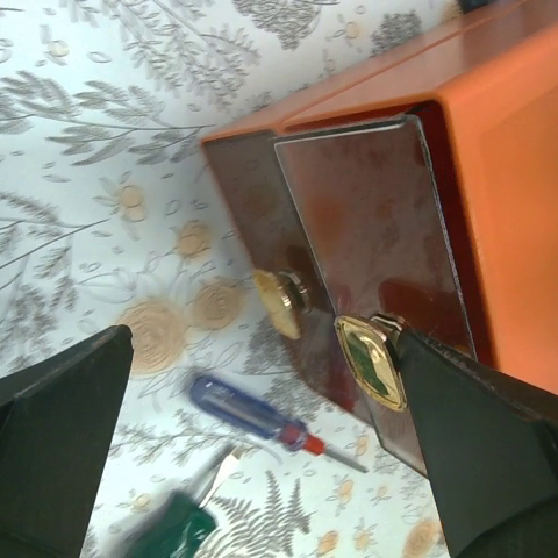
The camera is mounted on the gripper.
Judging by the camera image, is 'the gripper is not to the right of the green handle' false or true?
false
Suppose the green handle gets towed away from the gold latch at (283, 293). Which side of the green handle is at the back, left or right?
right
